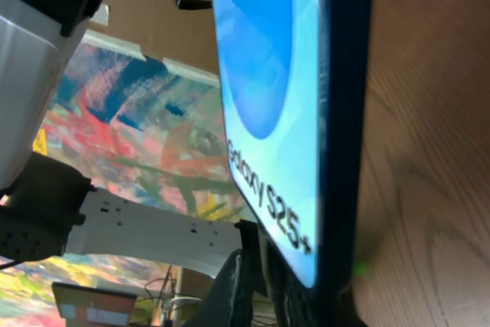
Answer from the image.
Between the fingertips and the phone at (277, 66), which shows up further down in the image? The fingertips
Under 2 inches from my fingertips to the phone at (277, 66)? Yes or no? No
